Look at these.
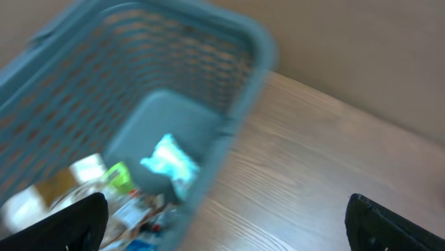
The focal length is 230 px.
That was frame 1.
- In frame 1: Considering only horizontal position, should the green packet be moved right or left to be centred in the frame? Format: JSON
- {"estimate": "right"}
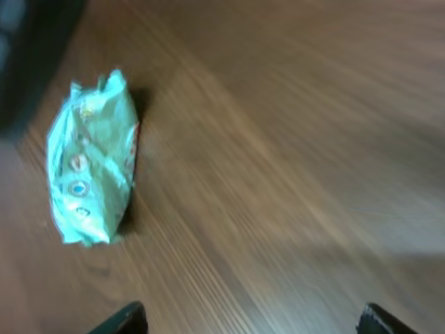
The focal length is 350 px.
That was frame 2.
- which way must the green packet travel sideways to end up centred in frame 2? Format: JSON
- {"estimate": "right"}
